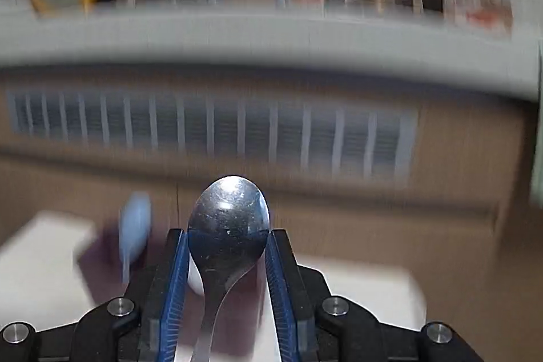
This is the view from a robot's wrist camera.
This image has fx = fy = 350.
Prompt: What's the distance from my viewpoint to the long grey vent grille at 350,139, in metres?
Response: 0.376

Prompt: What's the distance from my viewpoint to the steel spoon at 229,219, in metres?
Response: 0.125

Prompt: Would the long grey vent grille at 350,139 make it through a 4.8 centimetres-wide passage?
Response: No.

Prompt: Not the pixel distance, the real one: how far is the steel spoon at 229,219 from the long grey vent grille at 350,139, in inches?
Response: 11.4

